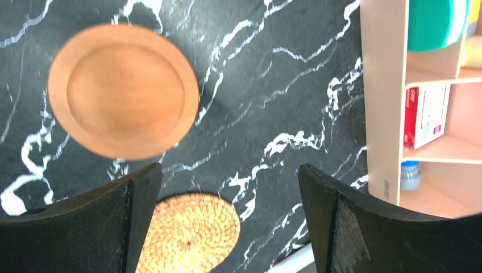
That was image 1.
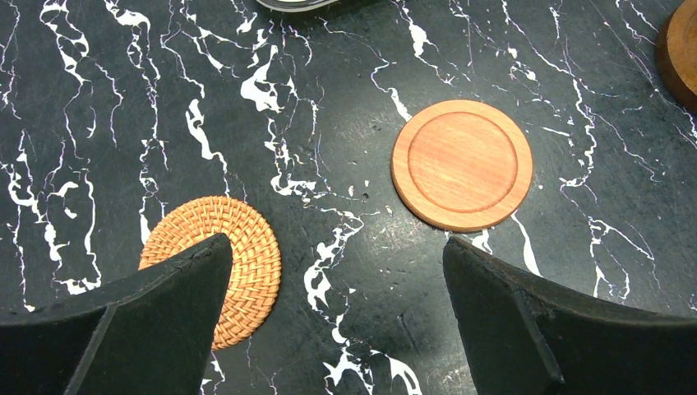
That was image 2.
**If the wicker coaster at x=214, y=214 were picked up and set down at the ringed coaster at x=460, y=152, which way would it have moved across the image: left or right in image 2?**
right

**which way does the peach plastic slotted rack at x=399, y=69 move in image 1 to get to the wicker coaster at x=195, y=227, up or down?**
down

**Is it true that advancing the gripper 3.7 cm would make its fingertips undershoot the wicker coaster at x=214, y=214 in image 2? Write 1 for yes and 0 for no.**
1

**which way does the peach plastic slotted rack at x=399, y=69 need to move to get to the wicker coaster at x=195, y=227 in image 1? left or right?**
left

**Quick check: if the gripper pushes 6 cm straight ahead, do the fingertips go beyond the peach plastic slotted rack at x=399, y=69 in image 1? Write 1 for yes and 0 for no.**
0

